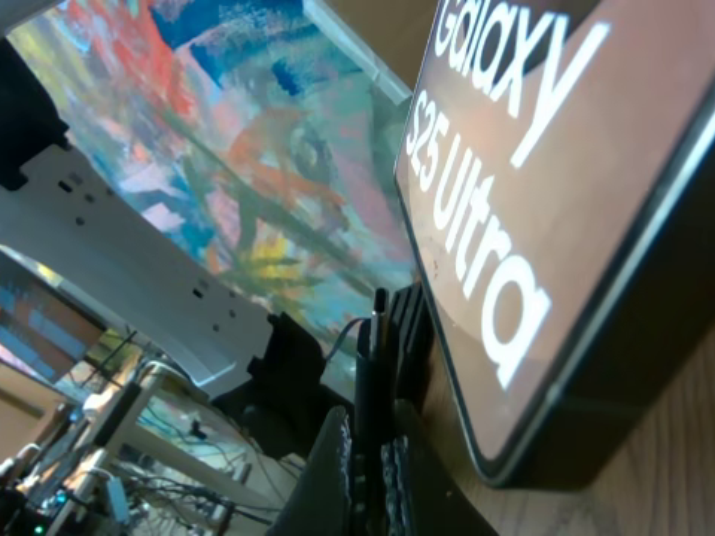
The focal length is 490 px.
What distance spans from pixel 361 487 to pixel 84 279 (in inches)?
11.51

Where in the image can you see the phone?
(556, 224)

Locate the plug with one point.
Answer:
(376, 389)

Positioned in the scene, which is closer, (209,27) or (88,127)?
(209,27)

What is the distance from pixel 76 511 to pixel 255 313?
1.216 metres

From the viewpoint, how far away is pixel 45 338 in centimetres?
185.8

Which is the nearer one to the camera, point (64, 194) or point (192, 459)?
point (64, 194)

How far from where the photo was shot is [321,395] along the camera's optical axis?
0.391 meters

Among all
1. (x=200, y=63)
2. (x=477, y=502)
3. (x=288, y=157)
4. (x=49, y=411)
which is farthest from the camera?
(x=49, y=411)

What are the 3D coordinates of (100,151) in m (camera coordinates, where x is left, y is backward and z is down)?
(0.635, -1.186, -0.289)

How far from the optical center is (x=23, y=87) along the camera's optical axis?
289 millimetres

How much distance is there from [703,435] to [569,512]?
8.6 cm

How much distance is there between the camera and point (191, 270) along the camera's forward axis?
0.344 meters

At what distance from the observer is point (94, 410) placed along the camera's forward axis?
5.689 feet

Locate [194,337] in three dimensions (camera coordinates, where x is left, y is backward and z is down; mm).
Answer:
(114, -337, 48)

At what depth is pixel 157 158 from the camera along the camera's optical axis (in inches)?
44.75

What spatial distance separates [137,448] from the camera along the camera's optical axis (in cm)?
144.7

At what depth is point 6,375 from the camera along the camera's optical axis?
3468 millimetres

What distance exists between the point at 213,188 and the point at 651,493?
3.522 ft
